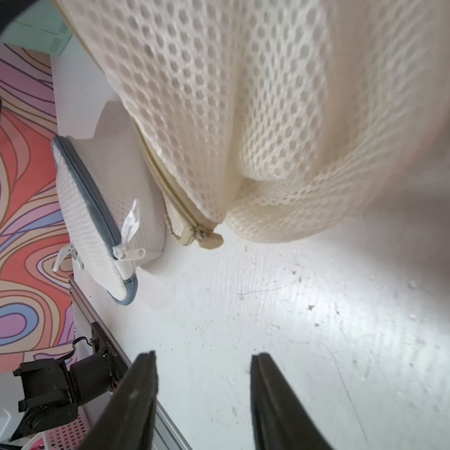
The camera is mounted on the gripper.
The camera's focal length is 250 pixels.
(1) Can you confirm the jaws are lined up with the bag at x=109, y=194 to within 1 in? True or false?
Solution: false
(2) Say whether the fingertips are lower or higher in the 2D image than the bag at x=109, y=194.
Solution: lower
